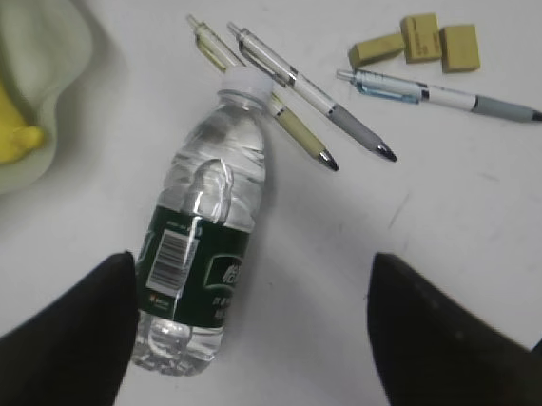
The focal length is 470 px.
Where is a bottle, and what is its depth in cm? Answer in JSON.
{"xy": [203, 254], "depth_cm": 24.9}
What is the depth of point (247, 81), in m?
0.29
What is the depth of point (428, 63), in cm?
32.8
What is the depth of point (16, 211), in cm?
30.7
